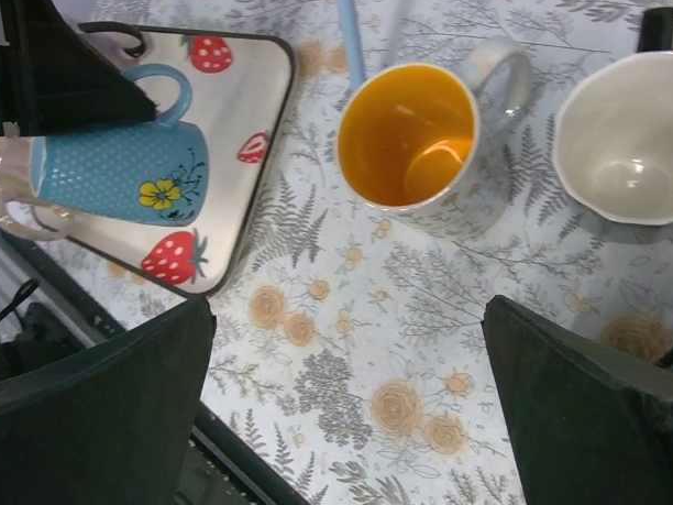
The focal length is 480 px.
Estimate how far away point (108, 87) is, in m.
0.297
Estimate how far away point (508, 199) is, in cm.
35.2
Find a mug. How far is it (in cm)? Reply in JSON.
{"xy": [418, 155], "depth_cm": 37.3}
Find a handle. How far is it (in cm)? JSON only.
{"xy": [155, 69], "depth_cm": 33.5}
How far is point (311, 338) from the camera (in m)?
0.409
